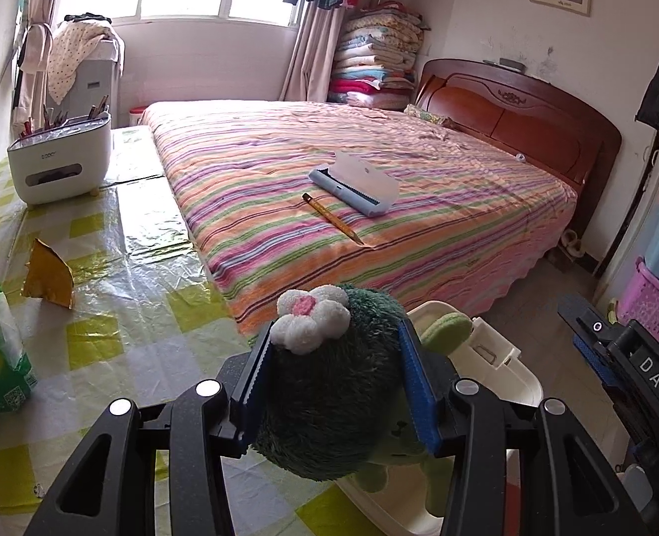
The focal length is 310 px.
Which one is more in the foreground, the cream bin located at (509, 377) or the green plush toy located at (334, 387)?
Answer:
The green plush toy
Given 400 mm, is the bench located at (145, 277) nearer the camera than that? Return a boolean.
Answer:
True
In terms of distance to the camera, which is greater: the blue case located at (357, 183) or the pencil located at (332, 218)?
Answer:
The blue case
